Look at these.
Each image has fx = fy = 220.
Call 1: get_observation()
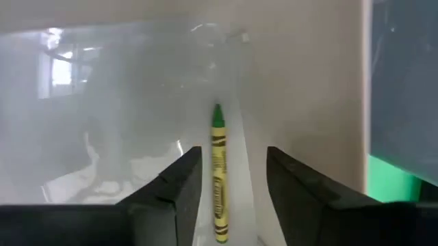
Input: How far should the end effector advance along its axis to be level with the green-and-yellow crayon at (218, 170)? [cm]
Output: 1.9 cm
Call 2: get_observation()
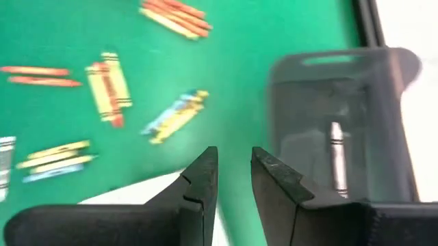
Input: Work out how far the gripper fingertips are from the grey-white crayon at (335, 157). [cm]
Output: 21.5 cm
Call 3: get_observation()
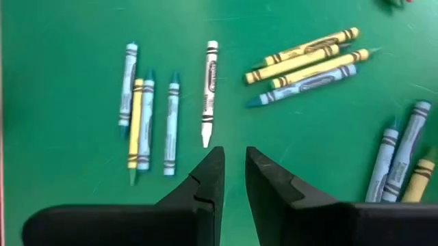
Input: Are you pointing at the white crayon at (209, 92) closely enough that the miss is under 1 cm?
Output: no
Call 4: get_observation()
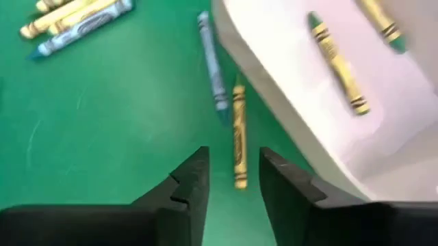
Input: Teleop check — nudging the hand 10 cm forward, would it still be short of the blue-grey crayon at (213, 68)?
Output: no
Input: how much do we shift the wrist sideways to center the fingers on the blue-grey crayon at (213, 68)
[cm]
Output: left by 1.4 cm
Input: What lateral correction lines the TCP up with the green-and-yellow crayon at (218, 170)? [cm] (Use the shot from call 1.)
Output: left by 1.0 cm
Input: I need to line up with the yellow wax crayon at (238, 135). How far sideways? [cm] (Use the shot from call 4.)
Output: right by 0.6 cm
